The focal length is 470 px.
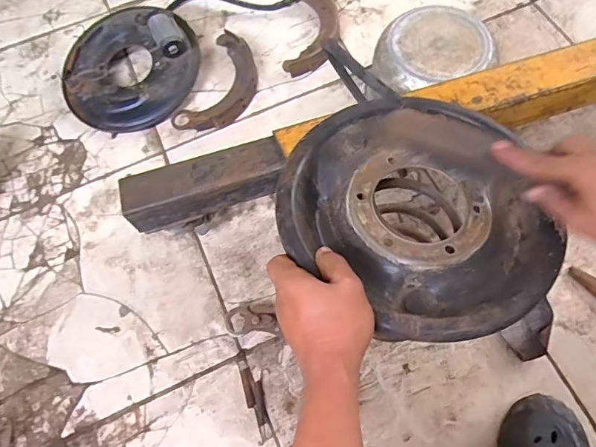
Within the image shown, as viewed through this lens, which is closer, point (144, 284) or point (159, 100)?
point (144, 284)

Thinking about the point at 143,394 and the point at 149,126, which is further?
the point at 149,126

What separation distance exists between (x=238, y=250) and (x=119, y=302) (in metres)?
0.202

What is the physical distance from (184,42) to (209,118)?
0.165m

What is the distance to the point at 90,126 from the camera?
0.904m

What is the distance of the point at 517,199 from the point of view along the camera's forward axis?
467 millimetres

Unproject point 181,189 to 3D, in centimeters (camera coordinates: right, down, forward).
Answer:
(-15.7, -4.6, 65.4)

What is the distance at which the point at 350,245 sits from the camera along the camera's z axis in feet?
1.458

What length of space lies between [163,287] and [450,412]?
474mm

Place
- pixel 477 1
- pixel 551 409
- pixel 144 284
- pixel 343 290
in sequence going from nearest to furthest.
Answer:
1. pixel 343 290
2. pixel 551 409
3. pixel 144 284
4. pixel 477 1

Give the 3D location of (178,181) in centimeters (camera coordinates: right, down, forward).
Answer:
(-16.2, -5.7, 65.3)

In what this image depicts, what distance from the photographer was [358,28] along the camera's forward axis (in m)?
0.952

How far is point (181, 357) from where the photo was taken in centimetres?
72.6

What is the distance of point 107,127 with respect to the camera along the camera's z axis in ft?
2.908

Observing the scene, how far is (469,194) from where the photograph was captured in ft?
1.506

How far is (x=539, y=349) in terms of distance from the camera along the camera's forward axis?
657 mm

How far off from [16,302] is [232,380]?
379 mm

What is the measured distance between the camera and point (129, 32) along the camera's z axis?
0.949 m

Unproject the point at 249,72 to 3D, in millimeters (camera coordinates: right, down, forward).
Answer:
(-92, -287, 910)

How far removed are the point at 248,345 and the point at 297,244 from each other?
349 millimetres

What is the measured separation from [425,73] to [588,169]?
1.400 ft

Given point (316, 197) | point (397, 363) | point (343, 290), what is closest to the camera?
point (343, 290)

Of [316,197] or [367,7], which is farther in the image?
[367,7]
